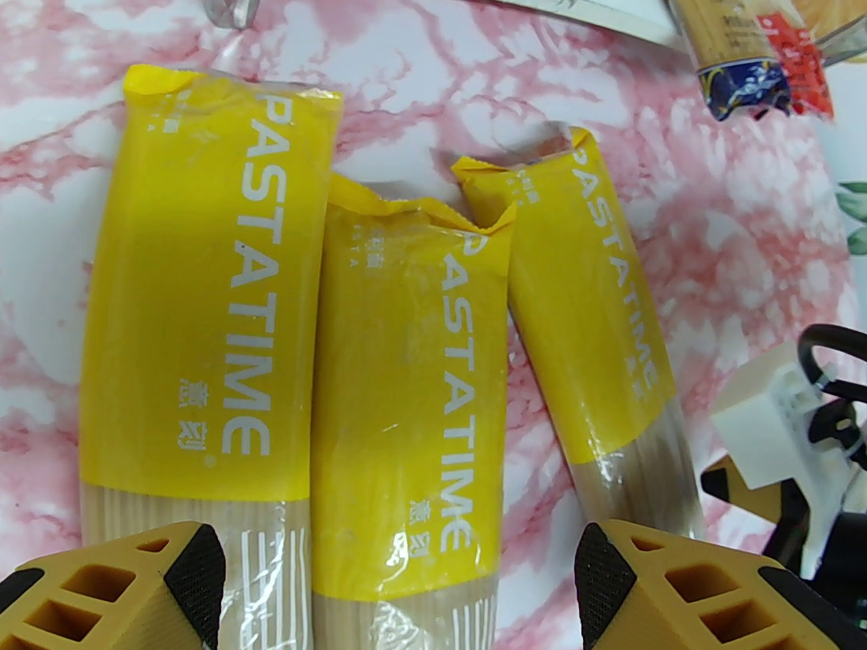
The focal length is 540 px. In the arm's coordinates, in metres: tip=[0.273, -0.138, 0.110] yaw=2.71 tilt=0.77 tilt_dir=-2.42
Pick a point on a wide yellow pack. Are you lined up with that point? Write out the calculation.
Wide yellow pack: pixel (581, 301)
Where the gripper would land if it went straight down: (281, 481)
Error right in the image ≈ 0.130 m
Error up in the image ≈ 0.069 m
Image right, in the arm's axes = (cos(yaw), sin(yaw)) = (cos(2.71), sin(2.71)) = (-0.908, 0.418)
Image up, in the arm's axes = (-sin(yaw), cos(yaw)) = (-0.418, -0.908)
Move = error right × image right + error up × image up = 0.130 × (-0.908, 0.418) + 0.069 × (-0.418, -0.908) = (-0.147, -0.008) m
New position = tip + move = (0.273, -0.138) + (-0.147, -0.008) = (0.126, -0.146) m
Length of the move = √((-0.147)² + (-0.008)²) = 0.147 m
Lined up (within 0.02 m)? 0.147 ≥ 0.02, so no
